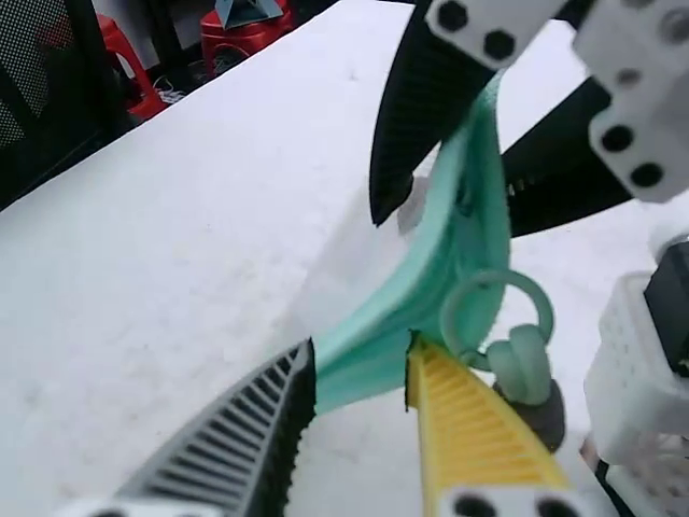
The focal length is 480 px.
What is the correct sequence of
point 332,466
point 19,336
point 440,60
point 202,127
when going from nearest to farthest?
1. point 440,60
2. point 332,466
3. point 19,336
4. point 202,127

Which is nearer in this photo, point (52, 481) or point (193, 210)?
point (52, 481)

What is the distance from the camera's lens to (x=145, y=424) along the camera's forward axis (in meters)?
0.28

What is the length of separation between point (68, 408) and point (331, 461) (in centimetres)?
17.2

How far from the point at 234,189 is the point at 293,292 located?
13.8 centimetres

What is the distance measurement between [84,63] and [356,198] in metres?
0.45

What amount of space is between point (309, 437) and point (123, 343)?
0.499 ft

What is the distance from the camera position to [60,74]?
0.59 metres

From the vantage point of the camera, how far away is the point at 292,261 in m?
0.35

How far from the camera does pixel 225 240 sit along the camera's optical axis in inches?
15.00

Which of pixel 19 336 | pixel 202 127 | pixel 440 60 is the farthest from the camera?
pixel 202 127

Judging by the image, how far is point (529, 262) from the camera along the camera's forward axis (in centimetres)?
31.8

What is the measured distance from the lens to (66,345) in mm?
337

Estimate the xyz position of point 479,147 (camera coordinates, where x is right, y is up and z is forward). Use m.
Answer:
(0.037, 0.030, 0.133)

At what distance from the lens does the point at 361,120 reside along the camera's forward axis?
1.540 ft

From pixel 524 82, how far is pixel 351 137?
0.583 ft

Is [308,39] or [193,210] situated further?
[308,39]

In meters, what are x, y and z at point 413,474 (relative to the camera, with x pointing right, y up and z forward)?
(0.034, -0.107, 0.239)

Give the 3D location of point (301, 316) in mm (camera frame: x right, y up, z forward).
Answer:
(-28, -39, 318)

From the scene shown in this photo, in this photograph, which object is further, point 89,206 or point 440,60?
point 89,206

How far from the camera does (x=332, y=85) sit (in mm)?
523

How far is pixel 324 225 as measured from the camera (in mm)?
375

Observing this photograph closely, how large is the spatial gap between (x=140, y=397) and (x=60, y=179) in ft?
0.96
